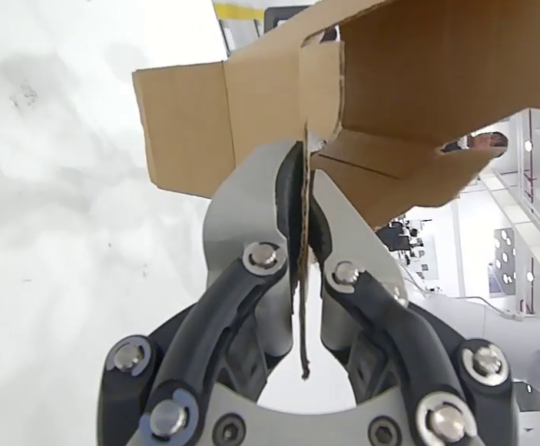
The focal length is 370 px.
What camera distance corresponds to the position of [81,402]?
1.018ft

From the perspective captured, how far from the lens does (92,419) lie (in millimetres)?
317

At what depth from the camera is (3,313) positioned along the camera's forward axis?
25.9cm

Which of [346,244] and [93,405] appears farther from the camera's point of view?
[93,405]

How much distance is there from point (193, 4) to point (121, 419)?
1.931 ft

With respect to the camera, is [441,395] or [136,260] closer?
[441,395]

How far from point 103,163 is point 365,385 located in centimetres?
33.1

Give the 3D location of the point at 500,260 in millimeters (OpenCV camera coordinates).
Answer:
(4185, 701, 6412)

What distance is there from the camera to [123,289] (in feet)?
1.191

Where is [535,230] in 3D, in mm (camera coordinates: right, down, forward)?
(4784, 165, 6229)

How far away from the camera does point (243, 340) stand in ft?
0.284

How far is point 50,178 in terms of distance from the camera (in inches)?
11.73

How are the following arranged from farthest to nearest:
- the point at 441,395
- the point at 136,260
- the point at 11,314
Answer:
the point at 136,260 > the point at 11,314 > the point at 441,395

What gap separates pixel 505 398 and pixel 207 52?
58.6cm

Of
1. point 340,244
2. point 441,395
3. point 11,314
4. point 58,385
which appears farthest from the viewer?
point 58,385

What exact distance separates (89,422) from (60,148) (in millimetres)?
220

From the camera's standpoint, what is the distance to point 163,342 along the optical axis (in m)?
0.083

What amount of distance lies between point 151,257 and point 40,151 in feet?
0.508

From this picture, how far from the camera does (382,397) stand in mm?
68

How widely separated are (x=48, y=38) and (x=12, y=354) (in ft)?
0.802

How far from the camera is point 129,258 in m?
0.373

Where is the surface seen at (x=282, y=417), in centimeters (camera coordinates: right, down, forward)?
(0.2, 3.3, 6.7)

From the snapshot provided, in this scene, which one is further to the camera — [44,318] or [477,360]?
[44,318]
